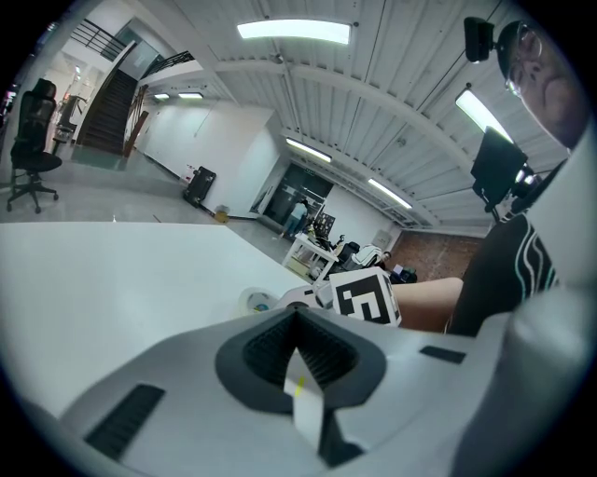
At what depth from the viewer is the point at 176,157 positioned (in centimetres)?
264.7

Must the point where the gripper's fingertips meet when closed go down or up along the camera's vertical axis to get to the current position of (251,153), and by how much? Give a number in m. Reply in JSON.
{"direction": "up", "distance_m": 1.867}

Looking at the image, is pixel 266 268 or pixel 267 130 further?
pixel 267 130

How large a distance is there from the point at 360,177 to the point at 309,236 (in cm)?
261.8

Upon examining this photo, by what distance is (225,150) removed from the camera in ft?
8.30

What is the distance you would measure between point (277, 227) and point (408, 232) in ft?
13.47

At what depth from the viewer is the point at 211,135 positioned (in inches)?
98.90

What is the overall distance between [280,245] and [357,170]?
2564 millimetres

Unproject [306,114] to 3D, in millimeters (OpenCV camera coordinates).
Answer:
(151, -2392, 2180)

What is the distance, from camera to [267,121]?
94.00 inches

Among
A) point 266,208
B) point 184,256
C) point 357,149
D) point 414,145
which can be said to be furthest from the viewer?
point 266,208

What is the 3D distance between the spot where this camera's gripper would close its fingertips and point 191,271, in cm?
29.6

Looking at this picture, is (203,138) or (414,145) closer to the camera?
(414,145)

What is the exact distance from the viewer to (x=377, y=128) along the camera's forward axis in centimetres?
164.3

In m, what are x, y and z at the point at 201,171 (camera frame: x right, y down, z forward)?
(-2.120, -1.455, 2.541)

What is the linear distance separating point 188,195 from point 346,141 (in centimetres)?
352.5

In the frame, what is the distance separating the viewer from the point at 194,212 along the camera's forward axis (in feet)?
7.76

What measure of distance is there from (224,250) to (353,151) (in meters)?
3.21

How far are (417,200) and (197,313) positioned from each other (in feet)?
13.22

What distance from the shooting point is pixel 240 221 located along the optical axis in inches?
139.58

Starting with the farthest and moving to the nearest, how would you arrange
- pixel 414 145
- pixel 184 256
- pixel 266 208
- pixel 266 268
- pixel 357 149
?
1. pixel 266 208
2. pixel 357 149
3. pixel 414 145
4. pixel 266 268
5. pixel 184 256

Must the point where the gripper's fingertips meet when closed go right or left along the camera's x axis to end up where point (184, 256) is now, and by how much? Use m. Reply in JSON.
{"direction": "left", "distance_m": 0.293}

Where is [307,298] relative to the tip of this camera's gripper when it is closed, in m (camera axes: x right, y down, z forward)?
(0.004, 0.031, 0.077)

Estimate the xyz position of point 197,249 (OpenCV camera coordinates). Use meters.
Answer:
(-0.290, 0.031, 0.353)

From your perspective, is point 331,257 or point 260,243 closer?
point 331,257

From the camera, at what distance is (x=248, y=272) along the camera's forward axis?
15.90 inches

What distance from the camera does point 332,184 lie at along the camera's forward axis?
4002 mm
